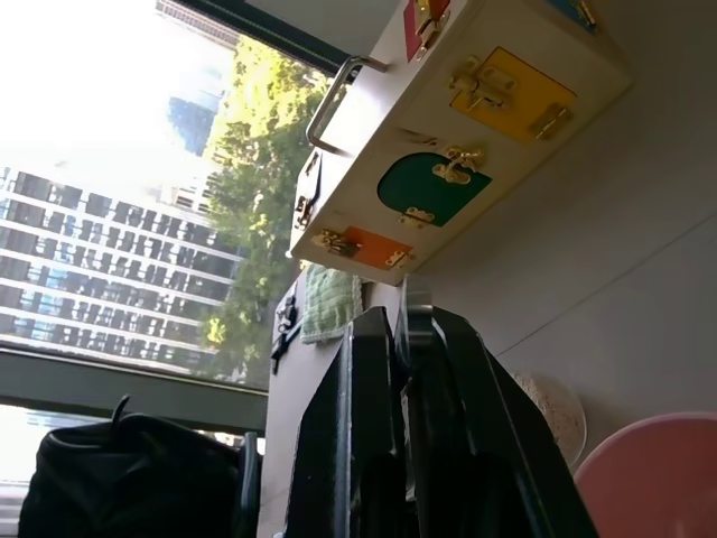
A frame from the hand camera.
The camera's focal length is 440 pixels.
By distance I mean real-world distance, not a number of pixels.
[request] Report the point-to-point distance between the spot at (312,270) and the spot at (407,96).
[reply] ~368 millimeters
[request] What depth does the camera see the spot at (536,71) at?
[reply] ~261 millimeters
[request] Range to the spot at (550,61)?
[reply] ~256 millimeters
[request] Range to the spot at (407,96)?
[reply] ~276 millimeters
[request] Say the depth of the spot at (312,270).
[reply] ~617 millimeters
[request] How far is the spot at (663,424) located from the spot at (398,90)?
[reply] ~225 millimeters
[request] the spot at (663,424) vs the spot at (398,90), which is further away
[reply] the spot at (398,90)
